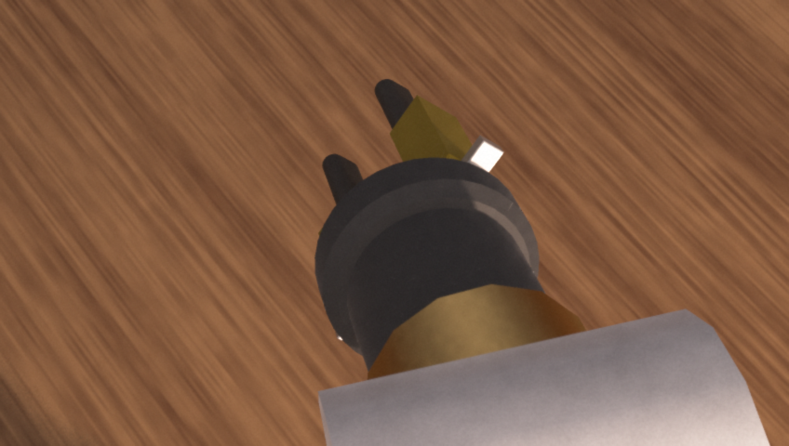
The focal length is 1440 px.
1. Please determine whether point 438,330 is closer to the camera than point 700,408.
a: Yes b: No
b
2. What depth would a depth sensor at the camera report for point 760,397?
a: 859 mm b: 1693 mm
a
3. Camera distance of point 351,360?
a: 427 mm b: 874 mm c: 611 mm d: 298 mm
b
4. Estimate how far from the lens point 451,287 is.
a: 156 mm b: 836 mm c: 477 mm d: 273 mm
c
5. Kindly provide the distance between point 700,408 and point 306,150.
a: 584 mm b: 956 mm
a
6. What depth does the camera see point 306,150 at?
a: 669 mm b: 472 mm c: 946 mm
c
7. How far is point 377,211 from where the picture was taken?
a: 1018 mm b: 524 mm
b
